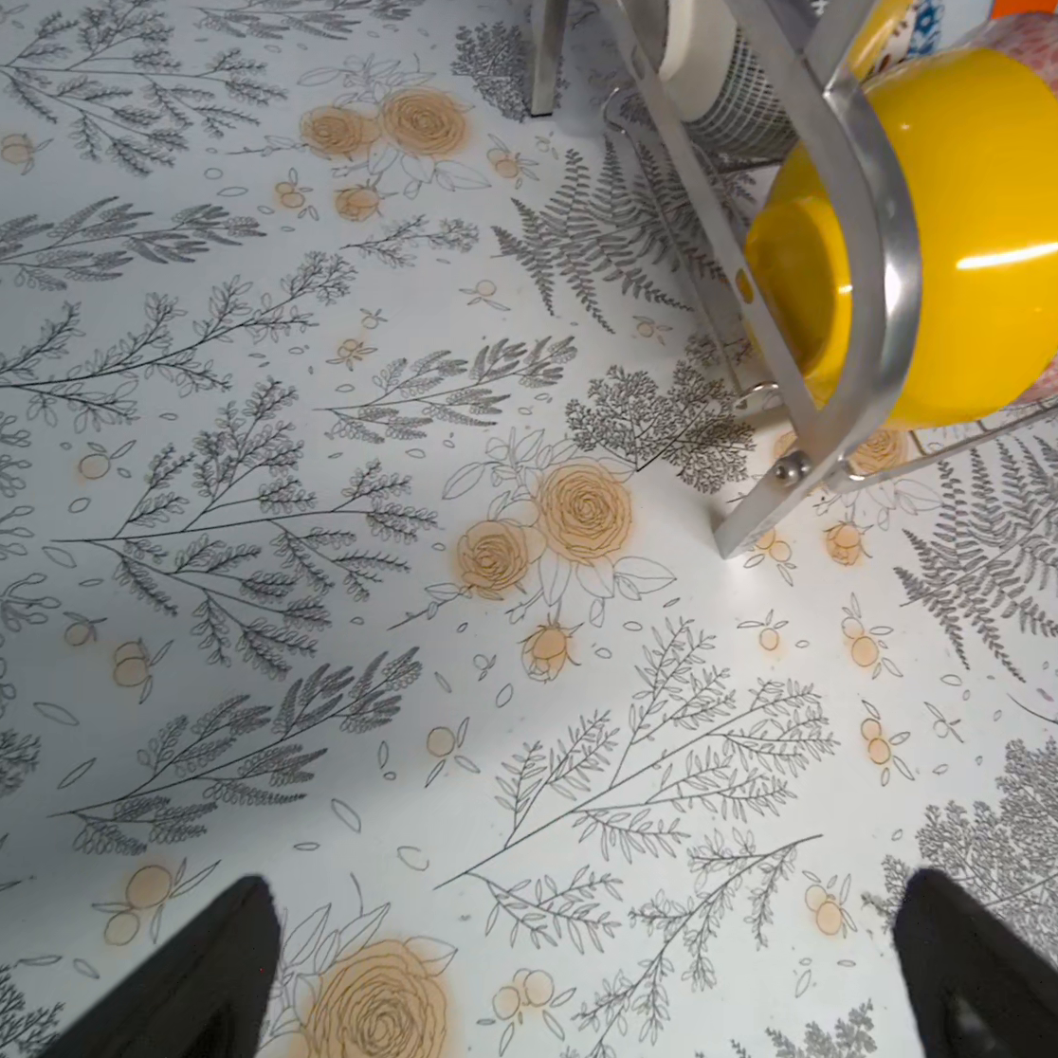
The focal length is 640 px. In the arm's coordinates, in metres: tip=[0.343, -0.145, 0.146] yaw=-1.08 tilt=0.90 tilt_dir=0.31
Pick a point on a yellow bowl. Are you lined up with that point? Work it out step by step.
Yellow bowl: pixel (961, 240)
Going straight down, the gripper lands at: (492, 866)
Error right in the picture: about 0.104 m
Error up in the picture: about 0.145 m
Picture right, in the arm's axes = (cos(yaw), sin(yaw)) = (cos(-1.08), sin(-1.08)) = (0.471, -0.882)
Picture up, in the arm's axes = (-sin(yaw), cos(yaw)) = (0.882, 0.471)
Move = error right * picture right + error up * picture up = 0.104 * (0.471, -0.882) + 0.145 * (0.882, 0.471) = (0.177, -0.023) m
Target = tip + move = (0.343, -0.145) + (0.177, -0.023) = (0.520, -0.168) m
Distance to move = sqrt(0.177^2 + (-0.023)^2) = 0.178 m
Lined up (within 0.02 m)? 0.178 >= 0.02, so no
